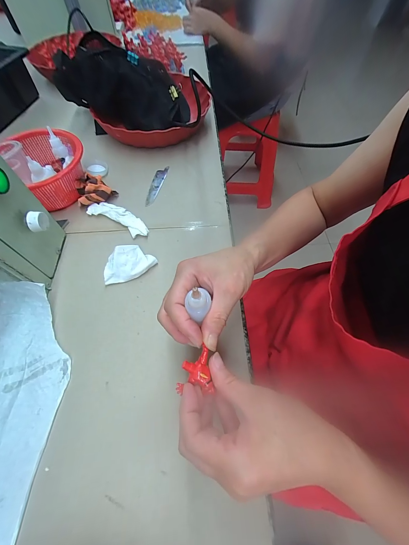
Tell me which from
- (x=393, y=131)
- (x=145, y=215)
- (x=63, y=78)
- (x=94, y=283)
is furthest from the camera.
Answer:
(x=63, y=78)

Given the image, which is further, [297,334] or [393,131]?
[297,334]

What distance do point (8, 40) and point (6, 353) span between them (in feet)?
3.914

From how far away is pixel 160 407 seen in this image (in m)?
0.271

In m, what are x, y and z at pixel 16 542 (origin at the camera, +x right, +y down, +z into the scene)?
(-0.168, 0.242, 0.215)

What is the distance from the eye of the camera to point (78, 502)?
23.0 centimetres

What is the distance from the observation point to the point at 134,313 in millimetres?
323

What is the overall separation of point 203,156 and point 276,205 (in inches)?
39.26

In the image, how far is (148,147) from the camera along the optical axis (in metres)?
0.492

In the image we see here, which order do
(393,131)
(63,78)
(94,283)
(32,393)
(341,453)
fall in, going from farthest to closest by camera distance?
(63,78), (94,283), (32,393), (393,131), (341,453)

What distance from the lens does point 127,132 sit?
17.55 inches

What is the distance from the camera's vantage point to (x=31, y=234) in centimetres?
31.0

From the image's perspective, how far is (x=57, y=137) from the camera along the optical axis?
0.417m

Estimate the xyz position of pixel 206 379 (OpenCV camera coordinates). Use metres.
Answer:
(0.001, 0.091, 0.206)

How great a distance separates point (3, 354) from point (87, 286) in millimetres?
122

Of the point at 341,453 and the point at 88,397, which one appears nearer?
the point at 341,453

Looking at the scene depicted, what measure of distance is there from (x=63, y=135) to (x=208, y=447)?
50.1 cm

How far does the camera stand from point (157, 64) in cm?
44.5

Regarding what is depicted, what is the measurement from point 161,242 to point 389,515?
0.367m

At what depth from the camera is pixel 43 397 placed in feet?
0.889

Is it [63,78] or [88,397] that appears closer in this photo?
[88,397]

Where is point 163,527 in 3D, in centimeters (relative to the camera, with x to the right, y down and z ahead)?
(-3.7, 23.3, 21.9)

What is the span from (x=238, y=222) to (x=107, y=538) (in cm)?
127.7
